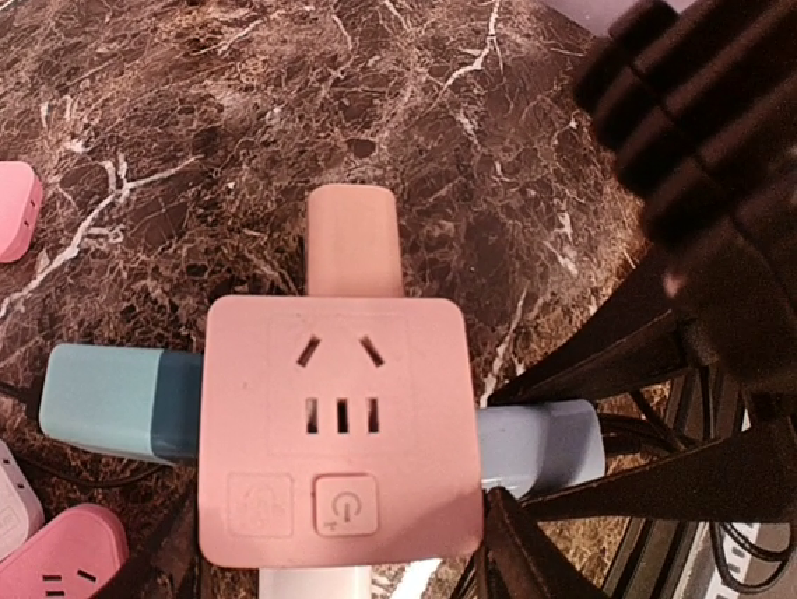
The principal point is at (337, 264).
Operator: Estimate the camera-relative 3D coordinates of the teal plug. Units: metres. Axes: x right, y down, z forward.
Robot: (-0.052, 0.033, 0.103)
